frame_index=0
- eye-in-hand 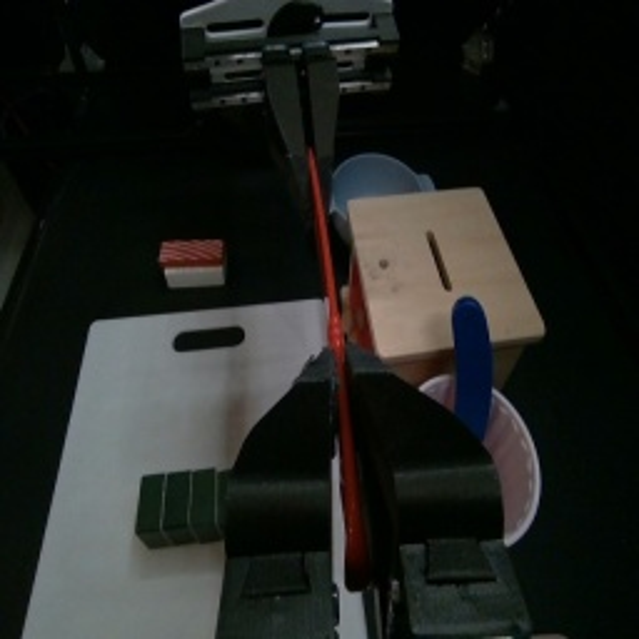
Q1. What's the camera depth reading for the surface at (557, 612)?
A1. 305 millimeters

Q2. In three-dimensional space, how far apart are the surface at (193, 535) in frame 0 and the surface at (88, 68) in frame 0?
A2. 597 millimeters

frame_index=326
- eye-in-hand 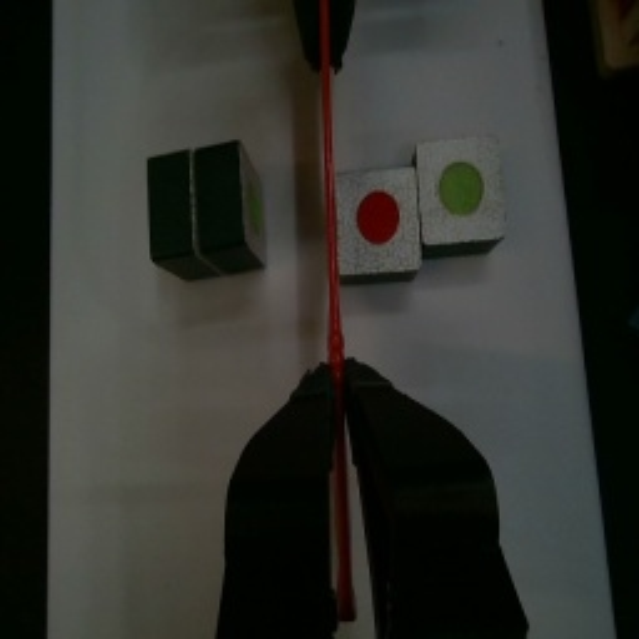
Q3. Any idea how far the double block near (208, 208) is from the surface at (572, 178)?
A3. 154 millimeters

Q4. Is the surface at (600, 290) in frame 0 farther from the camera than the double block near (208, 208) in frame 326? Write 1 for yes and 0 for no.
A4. 1

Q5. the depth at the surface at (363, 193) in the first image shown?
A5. 487 millimeters

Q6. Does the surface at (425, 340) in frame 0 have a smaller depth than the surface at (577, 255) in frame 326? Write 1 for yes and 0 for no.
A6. 0

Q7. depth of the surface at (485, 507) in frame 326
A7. 71 millimeters

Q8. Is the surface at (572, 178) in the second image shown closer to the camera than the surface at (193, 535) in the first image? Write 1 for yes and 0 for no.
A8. 1

